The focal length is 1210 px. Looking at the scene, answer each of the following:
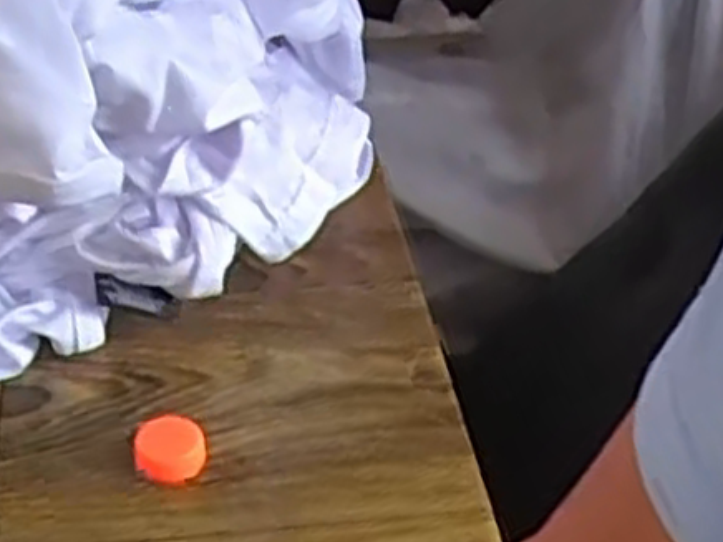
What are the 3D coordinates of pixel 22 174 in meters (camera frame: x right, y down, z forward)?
(-0.133, -0.038, 0.468)

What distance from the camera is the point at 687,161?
3.568 feet

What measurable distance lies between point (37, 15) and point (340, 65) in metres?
0.292

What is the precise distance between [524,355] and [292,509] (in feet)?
1.872

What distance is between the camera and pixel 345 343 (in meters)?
0.638

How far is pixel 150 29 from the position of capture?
0.548 meters

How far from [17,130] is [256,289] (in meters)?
0.235

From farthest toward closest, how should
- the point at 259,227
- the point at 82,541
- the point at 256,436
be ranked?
the point at 259,227
the point at 256,436
the point at 82,541

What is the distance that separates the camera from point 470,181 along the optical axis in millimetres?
1293

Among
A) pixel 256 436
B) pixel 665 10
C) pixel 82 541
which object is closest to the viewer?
pixel 82 541

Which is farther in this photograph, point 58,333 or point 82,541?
point 58,333

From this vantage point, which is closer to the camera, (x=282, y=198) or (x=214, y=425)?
(x=214, y=425)

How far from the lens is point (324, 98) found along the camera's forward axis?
2.252ft

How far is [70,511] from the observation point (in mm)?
528

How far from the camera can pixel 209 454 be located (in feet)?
1.825

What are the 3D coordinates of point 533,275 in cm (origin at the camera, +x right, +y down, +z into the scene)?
(18.1, 0.5, 129.3)

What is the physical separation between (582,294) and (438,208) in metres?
0.249

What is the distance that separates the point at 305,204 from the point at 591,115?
0.718m

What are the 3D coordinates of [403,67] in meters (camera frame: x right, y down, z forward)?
(0.045, -0.218, 1.295)

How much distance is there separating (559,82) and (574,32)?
5.7cm

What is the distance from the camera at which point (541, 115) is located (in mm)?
1304

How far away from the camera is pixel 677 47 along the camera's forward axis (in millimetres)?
1286

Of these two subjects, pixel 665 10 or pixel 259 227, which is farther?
pixel 665 10
